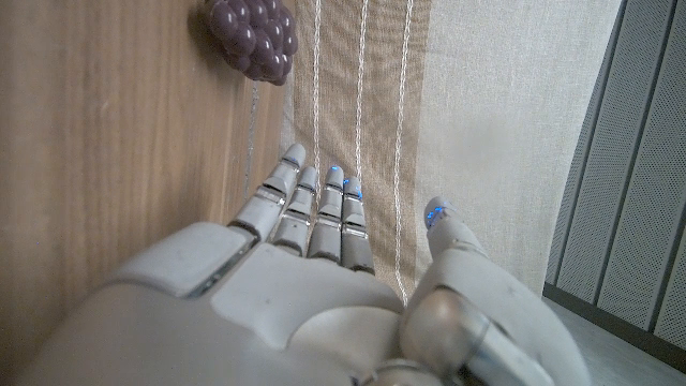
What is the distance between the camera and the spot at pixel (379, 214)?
About 0.633 m.
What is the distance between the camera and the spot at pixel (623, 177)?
About 1.041 m.
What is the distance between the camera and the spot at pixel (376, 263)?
About 0.665 m.
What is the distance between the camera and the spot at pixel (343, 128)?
About 0.590 m.
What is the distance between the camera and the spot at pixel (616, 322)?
About 1.033 m.
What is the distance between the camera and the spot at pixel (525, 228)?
About 0.696 m.
